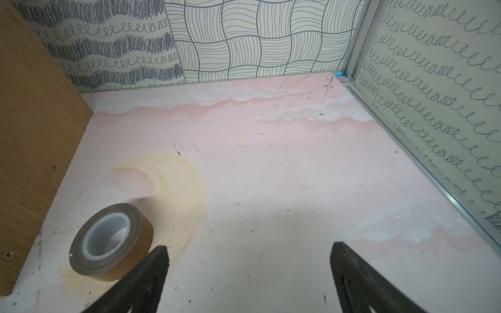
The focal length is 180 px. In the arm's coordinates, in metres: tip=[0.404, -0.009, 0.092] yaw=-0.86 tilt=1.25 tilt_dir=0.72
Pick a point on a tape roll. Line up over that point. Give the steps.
Tape roll: pixel (100, 264)
Where the gripper would land: (250, 285)
Offset right in the image ~ -0.119 m
Offset up in the image ~ 0.007 m
Image right, in the arm's axes = (cos(yaw), sin(yaw)) = (cos(-0.86), sin(-0.86)) = (0.652, -0.758)
Image up, in the arm's axes = (-sin(yaw), cos(yaw)) = (0.758, 0.652)
Move = offset right * image right + offset up * image up = -0.119 * (0.652, -0.758) + 0.007 * (0.758, 0.652) = (-0.072, 0.095) m
New position = tip + move = (0.404, -0.009) + (-0.072, 0.095) = (0.332, 0.086) m
Length of the move = sqrt((-0.072)**2 + 0.095**2) = 0.119 m
Lined up already (within 0.02 m)? 0.119 >= 0.02, so no
